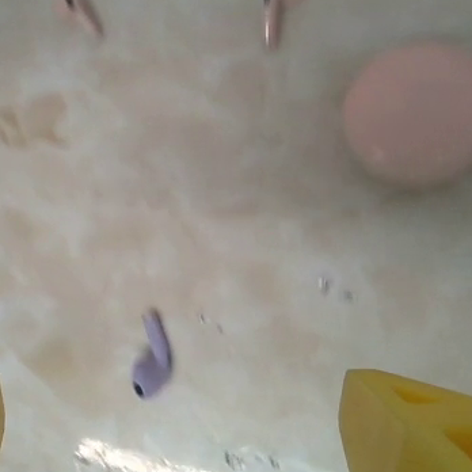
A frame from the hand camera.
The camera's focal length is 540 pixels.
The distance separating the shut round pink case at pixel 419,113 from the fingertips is 133 mm.
